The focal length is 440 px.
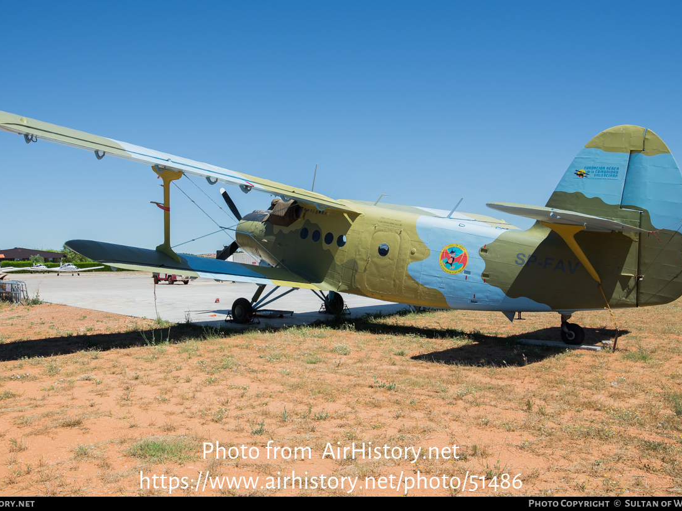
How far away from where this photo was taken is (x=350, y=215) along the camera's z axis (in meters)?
13.2

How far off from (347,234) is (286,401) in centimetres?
716

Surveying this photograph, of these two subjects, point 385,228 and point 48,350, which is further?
point 385,228

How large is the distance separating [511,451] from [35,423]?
5.88 m

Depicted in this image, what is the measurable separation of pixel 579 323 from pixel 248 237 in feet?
38.7

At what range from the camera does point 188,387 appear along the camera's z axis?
289 inches

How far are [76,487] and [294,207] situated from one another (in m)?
11.1

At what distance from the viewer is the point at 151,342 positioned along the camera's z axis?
11.3 m

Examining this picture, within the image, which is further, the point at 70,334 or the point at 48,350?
the point at 70,334

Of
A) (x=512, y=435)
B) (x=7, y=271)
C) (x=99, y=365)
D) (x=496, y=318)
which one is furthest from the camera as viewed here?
(x=7, y=271)

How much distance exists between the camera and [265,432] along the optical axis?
5402mm

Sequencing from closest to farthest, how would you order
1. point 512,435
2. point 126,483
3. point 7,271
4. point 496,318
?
point 126,483 → point 512,435 → point 496,318 → point 7,271

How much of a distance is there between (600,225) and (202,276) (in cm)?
906

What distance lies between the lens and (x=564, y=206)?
9771 millimetres

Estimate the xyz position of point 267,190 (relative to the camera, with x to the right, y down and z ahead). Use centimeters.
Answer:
(-196, -172, 1179)

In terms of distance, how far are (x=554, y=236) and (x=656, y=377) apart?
3.42 metres

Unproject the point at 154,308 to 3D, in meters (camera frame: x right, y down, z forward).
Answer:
(-7.68, 2.18, 18.12)

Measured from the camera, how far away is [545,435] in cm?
544

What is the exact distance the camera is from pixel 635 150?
9.31m

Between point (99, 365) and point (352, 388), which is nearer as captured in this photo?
point (352, 388)

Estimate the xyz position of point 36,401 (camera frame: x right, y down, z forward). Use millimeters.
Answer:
(-4553, 2178, 6537)

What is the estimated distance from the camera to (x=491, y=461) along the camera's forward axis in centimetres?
475

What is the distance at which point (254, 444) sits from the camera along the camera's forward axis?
5.08 meters
